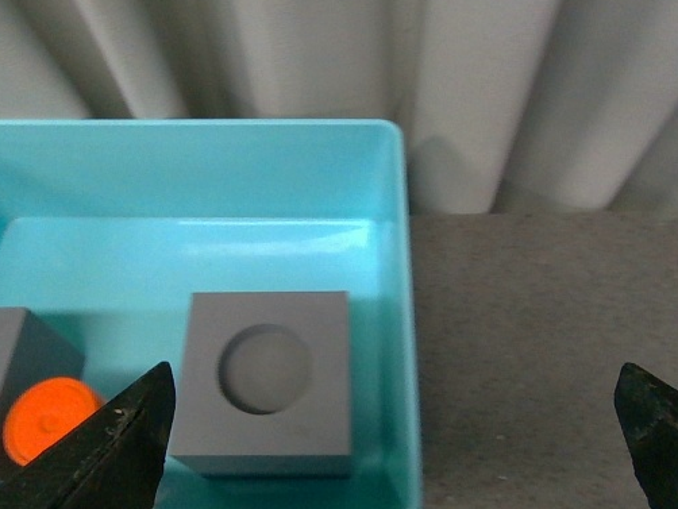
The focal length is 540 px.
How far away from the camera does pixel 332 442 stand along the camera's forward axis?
261 millimetres

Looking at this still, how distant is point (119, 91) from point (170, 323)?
0.526ft

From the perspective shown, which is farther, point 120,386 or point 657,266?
point 657,266

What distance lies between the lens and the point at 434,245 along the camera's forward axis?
416 mm

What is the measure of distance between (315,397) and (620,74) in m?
0.276

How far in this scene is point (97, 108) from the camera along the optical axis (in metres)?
0.366

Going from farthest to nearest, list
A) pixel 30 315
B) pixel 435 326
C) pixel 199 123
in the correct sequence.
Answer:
pixel 435 326, pixel 199 123, pixel 30 315

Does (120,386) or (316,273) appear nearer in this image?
(120,386)

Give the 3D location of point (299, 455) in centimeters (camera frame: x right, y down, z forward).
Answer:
(-1.9, 9.8, 26.0)

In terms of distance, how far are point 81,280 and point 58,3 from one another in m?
0.192

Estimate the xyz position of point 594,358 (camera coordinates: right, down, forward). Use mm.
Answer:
(176, 71, 366)

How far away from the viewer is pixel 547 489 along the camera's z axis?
323mm

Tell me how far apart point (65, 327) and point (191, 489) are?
0.150m

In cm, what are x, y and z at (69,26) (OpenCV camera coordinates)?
(-15.8, -13.4, 31.3)

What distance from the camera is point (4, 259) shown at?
410mm

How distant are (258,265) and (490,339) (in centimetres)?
17.7

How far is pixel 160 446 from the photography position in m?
0.091

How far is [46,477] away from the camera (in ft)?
0.223

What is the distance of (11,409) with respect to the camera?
0.283m

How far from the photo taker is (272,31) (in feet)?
0.998

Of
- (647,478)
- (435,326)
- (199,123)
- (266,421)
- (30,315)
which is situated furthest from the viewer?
(435,326)

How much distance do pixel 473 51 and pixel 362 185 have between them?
12.6cm

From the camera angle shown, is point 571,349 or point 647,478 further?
point 571,349
